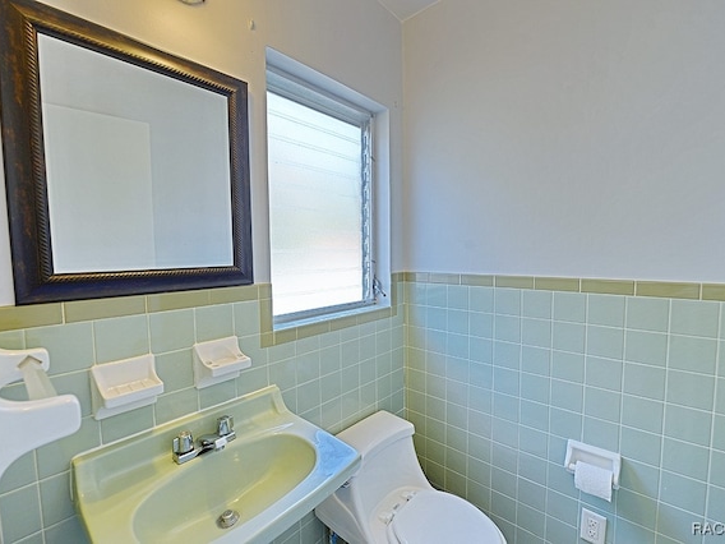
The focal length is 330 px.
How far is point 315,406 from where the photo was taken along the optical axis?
53.1 inches

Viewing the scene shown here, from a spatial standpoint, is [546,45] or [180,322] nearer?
[180,322]

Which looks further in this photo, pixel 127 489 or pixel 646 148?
pixel 646 148

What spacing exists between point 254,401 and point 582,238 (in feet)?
4.34

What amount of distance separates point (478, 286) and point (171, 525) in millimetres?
1337

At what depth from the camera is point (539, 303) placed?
1339 millimetres

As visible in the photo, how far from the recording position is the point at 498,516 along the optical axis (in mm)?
1496

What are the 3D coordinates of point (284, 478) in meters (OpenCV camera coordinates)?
(-0.25, 0.65, 1.07)

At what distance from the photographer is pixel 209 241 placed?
105cm

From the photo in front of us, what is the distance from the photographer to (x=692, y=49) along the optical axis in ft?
3.25

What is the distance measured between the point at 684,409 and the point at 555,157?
0.97 metres

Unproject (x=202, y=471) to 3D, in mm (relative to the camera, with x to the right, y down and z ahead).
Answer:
(-454, 569, 975)

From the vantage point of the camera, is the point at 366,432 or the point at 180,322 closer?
the point at 180,322

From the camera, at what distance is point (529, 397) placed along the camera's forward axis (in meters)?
1.39

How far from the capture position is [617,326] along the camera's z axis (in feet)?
3.84

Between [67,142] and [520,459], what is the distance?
187cm

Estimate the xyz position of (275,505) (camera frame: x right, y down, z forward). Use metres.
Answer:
(-0.21, 0.56, 0.81)

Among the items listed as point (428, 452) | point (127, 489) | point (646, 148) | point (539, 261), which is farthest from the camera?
point (428, 452)

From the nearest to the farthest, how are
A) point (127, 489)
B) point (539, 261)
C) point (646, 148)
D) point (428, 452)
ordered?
point (127, 489) → point (646, 148) → point (539, 261) → point (428, 452)

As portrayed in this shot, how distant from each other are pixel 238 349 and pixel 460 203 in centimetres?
111

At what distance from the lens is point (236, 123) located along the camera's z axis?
1.09m

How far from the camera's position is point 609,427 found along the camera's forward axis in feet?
3.95

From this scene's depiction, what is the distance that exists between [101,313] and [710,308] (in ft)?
5.73
